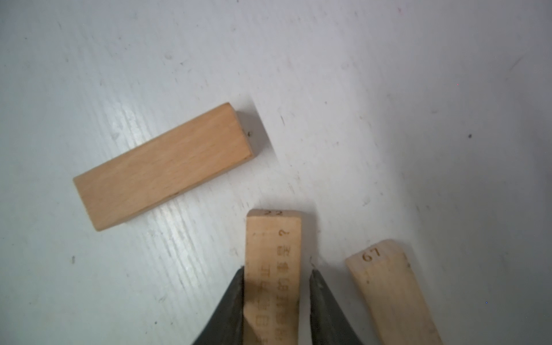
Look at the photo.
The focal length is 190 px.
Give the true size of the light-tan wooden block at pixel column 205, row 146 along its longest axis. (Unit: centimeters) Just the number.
7.3

